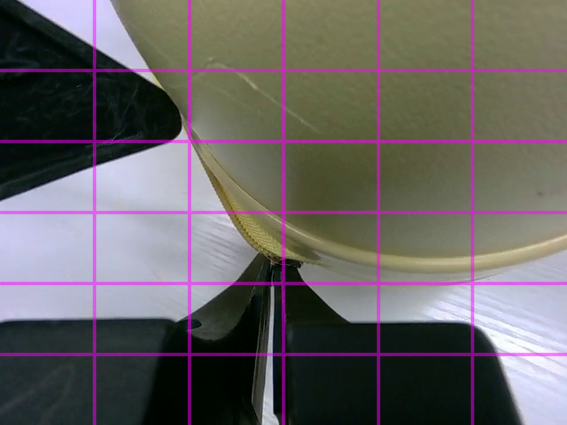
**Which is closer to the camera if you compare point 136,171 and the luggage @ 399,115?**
the luggage @ 399,115

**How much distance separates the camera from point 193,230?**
25.8 cm

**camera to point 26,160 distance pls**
7.5 cm

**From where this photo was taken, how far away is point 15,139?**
7.4 cm

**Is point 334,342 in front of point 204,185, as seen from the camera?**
yes

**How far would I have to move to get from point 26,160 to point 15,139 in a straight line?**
0.5 cm

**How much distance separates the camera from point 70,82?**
8.0 cm

